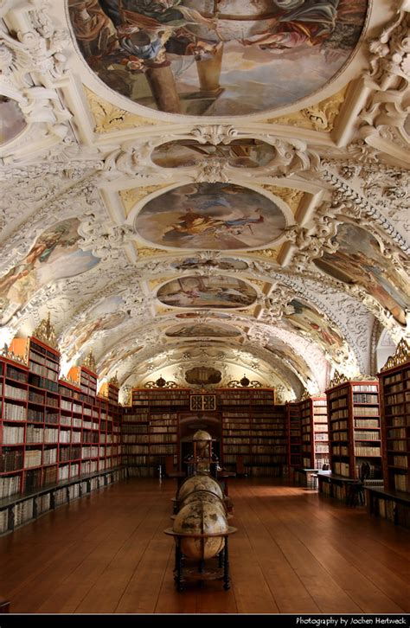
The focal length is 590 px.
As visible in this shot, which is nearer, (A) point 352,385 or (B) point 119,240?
(B) point 119,240

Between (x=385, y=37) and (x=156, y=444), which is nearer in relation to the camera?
(x=385, y=37)

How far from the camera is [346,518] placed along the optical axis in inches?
497

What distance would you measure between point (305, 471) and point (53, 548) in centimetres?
1340

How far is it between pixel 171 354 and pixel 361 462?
43.0 feet

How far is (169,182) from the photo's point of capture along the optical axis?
9695 millimetres

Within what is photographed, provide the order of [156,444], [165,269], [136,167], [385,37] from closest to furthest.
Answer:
[385,37] → [136,167] → [165,269] → [156,444]

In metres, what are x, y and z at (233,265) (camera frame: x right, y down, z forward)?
(0.70, -1.19, 14.48)

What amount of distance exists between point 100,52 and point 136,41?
0.41 m

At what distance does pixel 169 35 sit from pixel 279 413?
23.2 meters

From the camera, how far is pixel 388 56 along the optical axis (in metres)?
6.24

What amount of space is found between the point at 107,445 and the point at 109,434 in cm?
59

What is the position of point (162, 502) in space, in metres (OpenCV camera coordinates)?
(-1.16, 5.10, 15.86)

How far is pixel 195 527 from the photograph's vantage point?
6.41 m

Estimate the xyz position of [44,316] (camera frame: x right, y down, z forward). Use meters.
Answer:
(-3.86, 0.05, 14.09)

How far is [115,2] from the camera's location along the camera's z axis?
18.9 feet

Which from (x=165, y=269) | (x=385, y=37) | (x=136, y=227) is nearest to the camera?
(x=385, y=37)

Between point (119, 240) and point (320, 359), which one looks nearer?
point (119, 240)

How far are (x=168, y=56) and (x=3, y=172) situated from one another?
9.53 ft

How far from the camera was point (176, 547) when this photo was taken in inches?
265

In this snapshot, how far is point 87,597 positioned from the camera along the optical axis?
20.1 ft

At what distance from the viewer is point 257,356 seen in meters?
26.7

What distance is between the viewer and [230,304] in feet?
61.3
